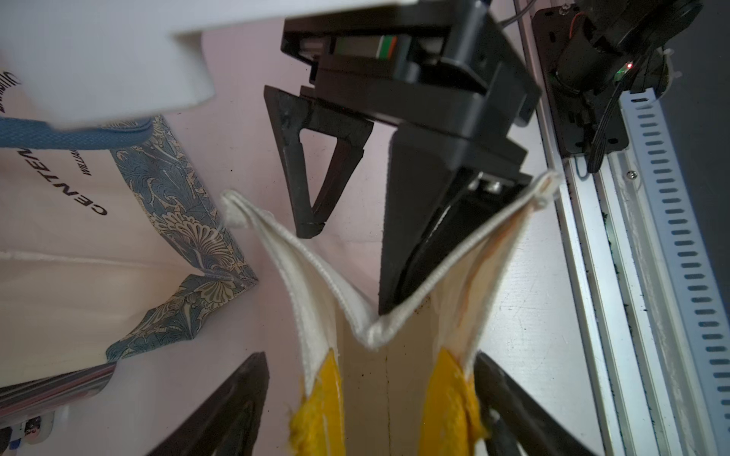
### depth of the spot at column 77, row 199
About 20.1 centimetres.

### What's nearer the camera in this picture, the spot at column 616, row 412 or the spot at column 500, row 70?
It's the spot at column 500, row 70.

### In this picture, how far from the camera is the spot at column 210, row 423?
I'd say 6.5 centimetres.

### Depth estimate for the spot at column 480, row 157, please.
Approximately 7.5 centimetres.

